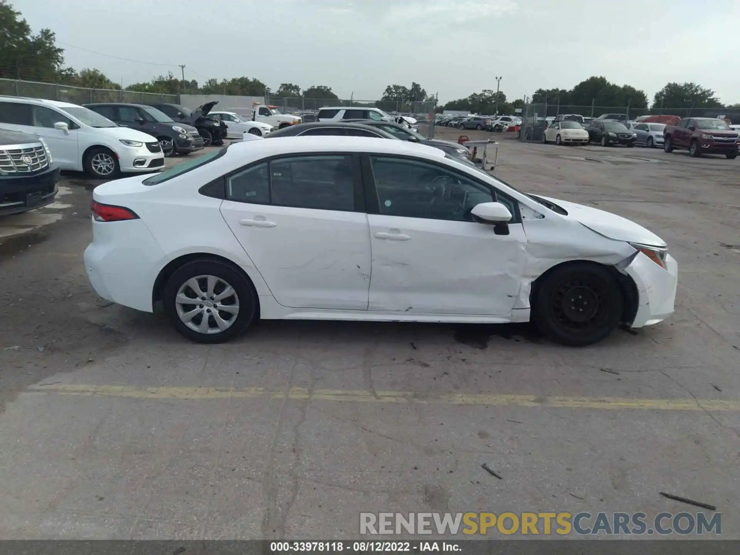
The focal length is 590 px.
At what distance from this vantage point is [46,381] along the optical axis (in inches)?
161

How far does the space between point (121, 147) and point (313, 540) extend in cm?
1235

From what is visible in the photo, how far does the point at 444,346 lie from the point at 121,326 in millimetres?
2781

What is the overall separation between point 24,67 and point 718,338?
2078 inches

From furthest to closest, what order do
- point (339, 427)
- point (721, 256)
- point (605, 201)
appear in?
1. point (605, 201)
2. point (721, 256)
3. point (339, 427)

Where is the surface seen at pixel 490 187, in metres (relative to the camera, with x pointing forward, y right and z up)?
(4.66, 0.95, 0.71)

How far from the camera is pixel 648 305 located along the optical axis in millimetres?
4727

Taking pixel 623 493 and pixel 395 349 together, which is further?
pixel 395 349

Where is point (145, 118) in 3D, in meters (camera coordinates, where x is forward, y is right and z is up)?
(17.94, -6.86, 4.84)

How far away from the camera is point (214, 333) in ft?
15.4

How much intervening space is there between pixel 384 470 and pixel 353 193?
7.26ft

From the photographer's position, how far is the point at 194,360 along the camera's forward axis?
447 centimetres

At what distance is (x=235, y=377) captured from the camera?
13.9ft

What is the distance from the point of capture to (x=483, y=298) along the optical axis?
4652 millimetres

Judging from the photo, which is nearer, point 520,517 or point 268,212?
point 520,517

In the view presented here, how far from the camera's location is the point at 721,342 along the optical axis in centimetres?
511

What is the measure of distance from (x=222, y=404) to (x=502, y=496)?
186cm

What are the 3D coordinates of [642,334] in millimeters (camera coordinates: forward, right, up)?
(5207, 2413, -503)

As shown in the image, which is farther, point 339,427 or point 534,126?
point 534,126

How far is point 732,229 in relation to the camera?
1005 cm

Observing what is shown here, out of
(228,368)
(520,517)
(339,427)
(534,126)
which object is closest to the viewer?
(520,517)

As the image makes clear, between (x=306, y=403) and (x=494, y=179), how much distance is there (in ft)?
7.78

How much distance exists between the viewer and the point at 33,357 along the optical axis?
446 centimetres
